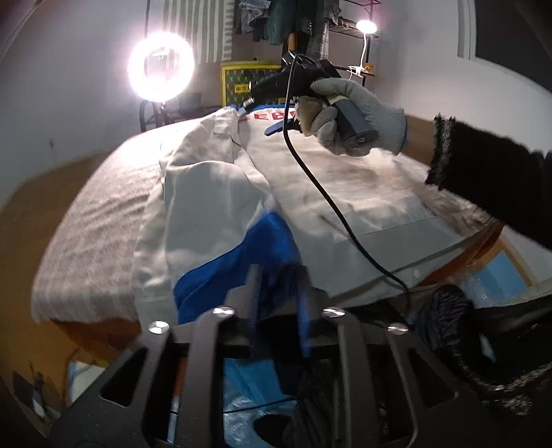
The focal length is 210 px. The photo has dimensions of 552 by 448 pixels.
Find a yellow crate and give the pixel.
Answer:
(245, 80)

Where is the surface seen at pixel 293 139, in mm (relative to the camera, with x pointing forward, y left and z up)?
(420, -37, 160)

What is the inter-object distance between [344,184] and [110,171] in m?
0.49

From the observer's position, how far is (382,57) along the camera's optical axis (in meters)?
1.27

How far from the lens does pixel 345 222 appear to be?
8.53 inches

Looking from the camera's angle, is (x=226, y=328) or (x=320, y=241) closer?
(x=226, y=328)

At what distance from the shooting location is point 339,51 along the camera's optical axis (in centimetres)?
115.5

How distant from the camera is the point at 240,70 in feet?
3.03

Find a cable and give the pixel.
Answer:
[336,211]

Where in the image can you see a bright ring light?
(160, 67)

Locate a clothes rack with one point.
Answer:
[296,20]

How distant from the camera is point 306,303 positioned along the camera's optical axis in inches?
3.27

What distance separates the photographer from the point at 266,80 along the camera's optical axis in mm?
235

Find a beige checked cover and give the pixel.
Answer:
[96, 224]

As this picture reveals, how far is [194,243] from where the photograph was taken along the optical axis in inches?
7.12

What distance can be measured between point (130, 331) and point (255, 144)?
375mm

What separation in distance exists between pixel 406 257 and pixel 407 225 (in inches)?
1.51

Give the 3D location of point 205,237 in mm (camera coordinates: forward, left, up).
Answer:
(184, 64, -20)

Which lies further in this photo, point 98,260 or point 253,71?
point 253,71

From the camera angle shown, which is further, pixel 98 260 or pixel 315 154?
pixel 315 154

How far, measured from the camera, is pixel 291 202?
0.26 metres

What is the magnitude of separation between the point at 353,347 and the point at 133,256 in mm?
241

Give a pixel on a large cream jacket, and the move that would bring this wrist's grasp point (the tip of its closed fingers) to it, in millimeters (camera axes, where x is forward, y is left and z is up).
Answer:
(345, 192), offset (141, -94, 65)
